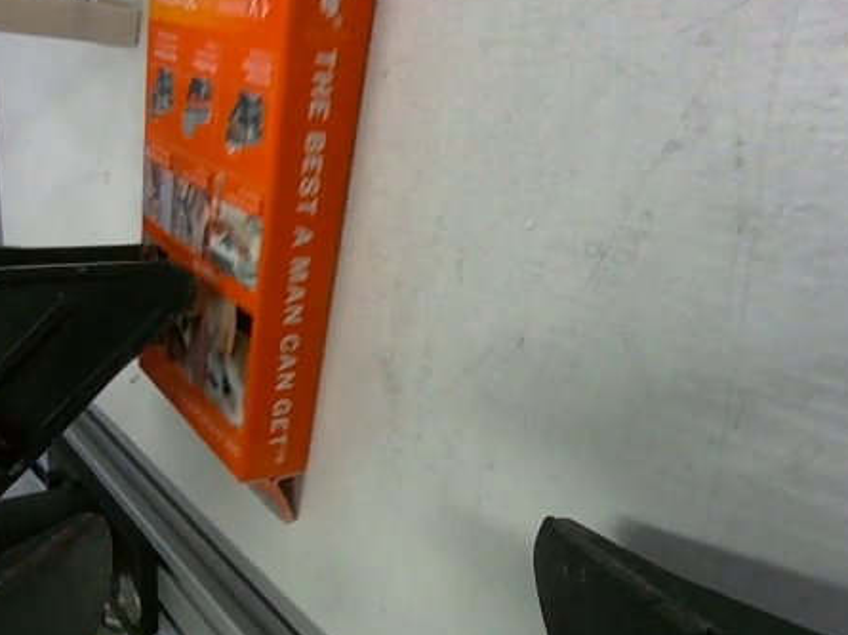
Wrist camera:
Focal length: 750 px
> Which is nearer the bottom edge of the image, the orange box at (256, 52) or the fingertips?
The fingertips.
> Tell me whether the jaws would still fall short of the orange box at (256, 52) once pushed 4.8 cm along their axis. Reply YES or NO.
YES.
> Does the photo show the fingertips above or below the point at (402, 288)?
Below.
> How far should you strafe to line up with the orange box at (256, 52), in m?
0.014 m left.
